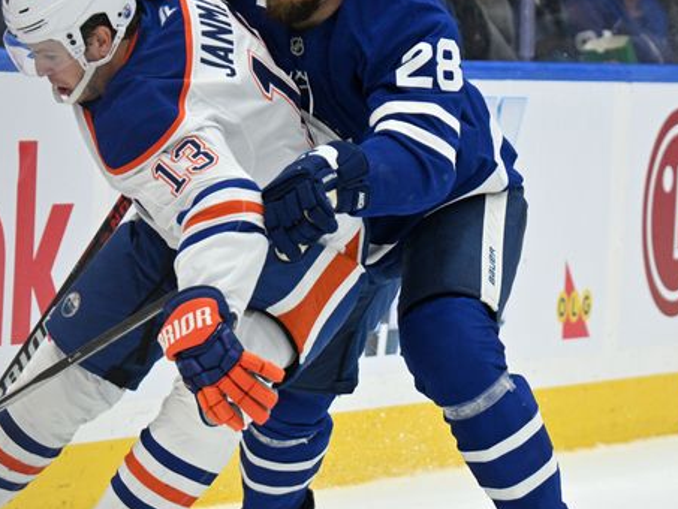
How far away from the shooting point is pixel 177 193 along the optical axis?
17.2 feet

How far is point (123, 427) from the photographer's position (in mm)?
7542

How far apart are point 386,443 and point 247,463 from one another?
1.87 meters

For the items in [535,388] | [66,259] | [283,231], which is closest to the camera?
[283,231]

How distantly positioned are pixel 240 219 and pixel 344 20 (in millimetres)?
713

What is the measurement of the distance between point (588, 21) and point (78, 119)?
400 cm

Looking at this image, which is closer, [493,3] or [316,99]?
[316,99]

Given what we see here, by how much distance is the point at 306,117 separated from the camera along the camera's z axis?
6.00 metres

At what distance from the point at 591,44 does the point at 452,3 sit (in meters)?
0.68

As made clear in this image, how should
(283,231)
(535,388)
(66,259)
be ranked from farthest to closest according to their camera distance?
(535,388) → (66,259) → (283,231)

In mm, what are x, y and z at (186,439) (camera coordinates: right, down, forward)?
(-227, 274, 5566)

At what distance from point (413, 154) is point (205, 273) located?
17.2 inches

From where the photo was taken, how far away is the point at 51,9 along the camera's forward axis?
5.32 m

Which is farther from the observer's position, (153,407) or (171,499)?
(153,407)

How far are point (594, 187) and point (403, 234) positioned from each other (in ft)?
10.7

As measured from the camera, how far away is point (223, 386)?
16.9 ft

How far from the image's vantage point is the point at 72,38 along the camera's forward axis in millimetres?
5355

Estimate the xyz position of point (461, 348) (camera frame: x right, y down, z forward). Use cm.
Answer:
(18, 14, 563)

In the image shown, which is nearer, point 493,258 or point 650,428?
point 493,258

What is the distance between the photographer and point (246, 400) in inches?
203

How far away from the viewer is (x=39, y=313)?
7226 millimetres

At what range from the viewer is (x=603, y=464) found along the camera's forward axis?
8.96 meters

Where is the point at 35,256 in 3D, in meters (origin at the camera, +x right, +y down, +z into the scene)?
(-0.58, 0.00, 7.21)
